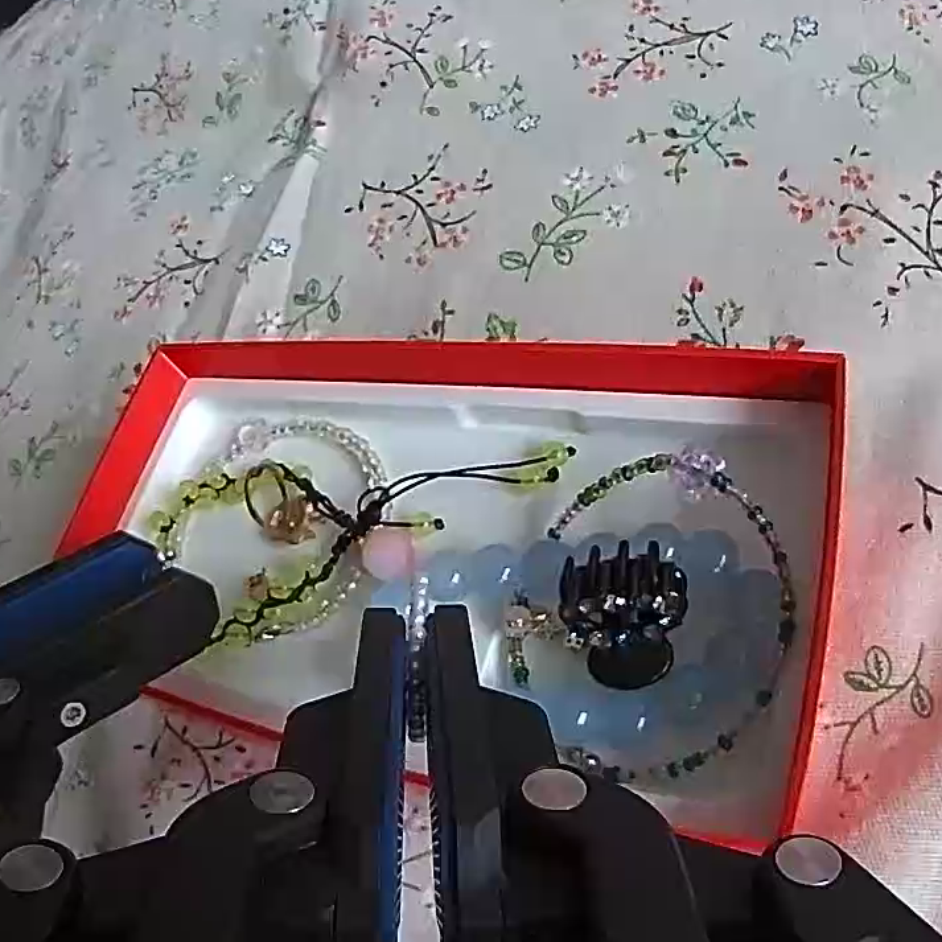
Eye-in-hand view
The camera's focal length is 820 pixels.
Ignore everything else; how wide is the black clip? (in centimeters)
2.3 centimeters

Which is nearer to us in this shot, the red box or the black clip?
The black clip

